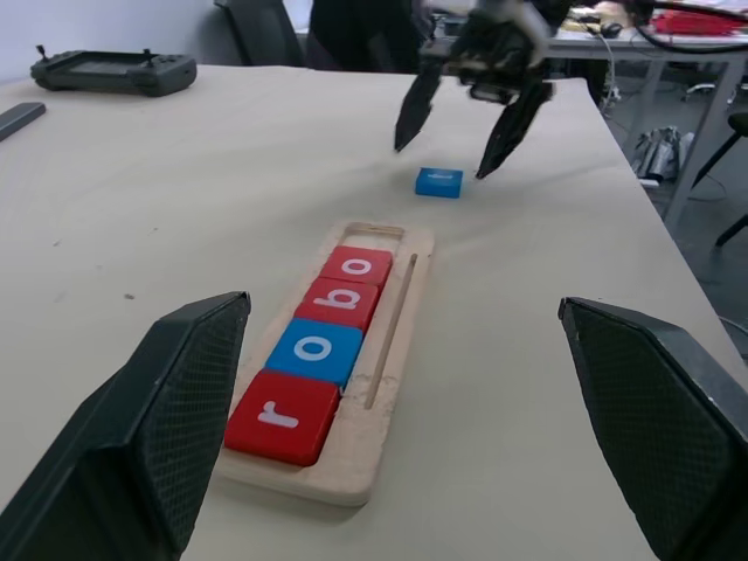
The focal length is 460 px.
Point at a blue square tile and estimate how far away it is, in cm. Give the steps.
Location: (312, 350)
Endpoints: (280, 340), (356, 359)
Size in the image = sqrt((356 - 280)^2 + (359 - 340)^2) = 78 px
Physical size ≈ 3.3 cm
Depth = focal length * physical size / size in the image = 460 * 3.3 / 78 = 19.5 cm
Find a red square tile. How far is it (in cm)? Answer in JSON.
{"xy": [282, 420], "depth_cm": 16.0}
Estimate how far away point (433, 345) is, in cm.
21.7
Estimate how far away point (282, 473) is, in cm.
15.2
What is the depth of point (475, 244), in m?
0.289
